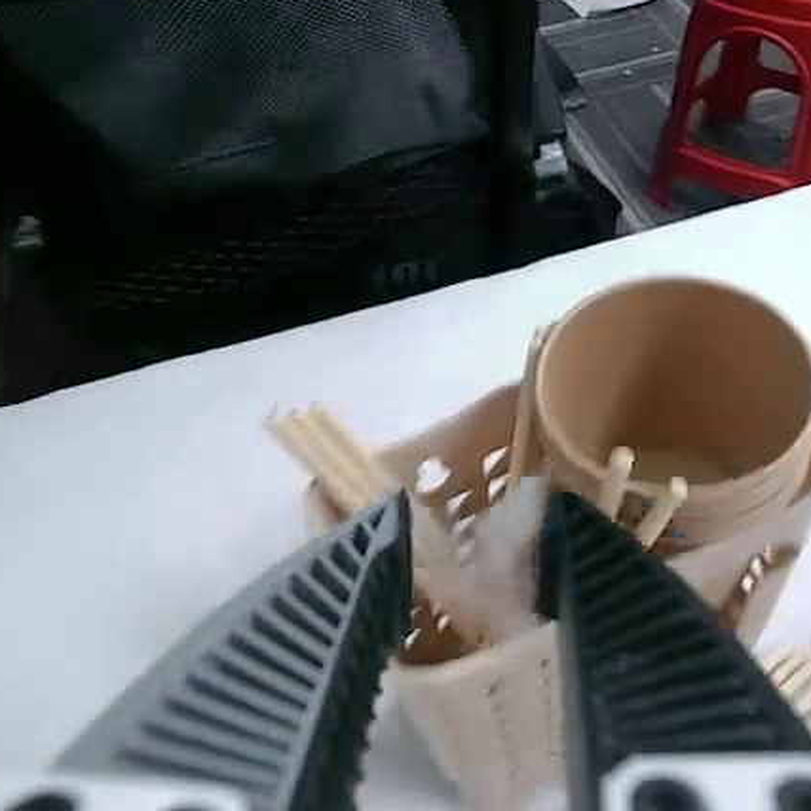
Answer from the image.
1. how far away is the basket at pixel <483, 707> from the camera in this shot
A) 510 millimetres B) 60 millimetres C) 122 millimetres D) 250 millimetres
D) 250 millimetres
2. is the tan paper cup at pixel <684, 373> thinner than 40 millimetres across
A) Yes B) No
B) No
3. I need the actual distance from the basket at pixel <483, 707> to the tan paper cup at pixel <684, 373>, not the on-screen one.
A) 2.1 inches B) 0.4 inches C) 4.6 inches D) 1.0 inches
C) 4.6 inches
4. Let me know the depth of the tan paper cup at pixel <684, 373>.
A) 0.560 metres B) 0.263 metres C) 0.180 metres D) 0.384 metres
B) 0.263 metres
